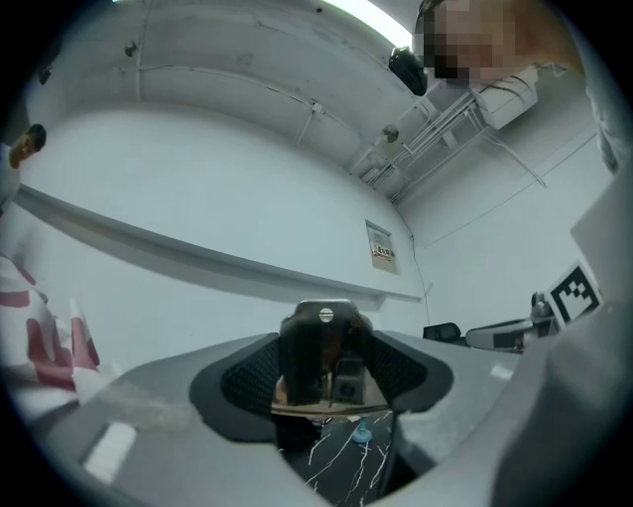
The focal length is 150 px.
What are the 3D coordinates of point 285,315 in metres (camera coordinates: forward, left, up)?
(0.832, 0.184, -0.361)

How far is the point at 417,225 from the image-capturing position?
5.801 ft

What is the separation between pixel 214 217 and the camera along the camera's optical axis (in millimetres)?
698

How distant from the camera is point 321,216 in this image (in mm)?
1115

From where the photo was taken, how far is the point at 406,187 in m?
1.884

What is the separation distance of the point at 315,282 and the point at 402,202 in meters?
1.947

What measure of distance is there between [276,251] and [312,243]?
24.8cm

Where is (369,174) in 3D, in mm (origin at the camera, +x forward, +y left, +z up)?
(1775, -692, 1049)

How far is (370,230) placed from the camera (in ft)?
4.830

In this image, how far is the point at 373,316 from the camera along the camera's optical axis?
3.832 ft

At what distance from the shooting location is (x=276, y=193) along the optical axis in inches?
38.85

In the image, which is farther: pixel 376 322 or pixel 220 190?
pixel 376 322

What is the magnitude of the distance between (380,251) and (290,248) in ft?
3.133

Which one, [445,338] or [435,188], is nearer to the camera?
[445,338]

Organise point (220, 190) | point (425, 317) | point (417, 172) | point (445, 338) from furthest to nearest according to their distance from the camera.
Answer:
1. point (417, 172)
2. point (425, 317)
3. point (445, 338)
4. point (220, 190)

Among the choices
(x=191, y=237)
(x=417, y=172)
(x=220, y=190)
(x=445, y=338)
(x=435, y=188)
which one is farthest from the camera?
(x=417, y=172)

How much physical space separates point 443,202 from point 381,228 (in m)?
0.945

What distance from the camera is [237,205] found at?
0.795 m

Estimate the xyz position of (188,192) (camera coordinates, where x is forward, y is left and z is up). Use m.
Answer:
(0.663, 0.722, 0.342)

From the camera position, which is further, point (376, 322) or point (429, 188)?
point (429, 188)

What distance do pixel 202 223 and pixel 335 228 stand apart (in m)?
0.872

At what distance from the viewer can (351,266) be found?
1047mm

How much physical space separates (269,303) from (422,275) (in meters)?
1.708
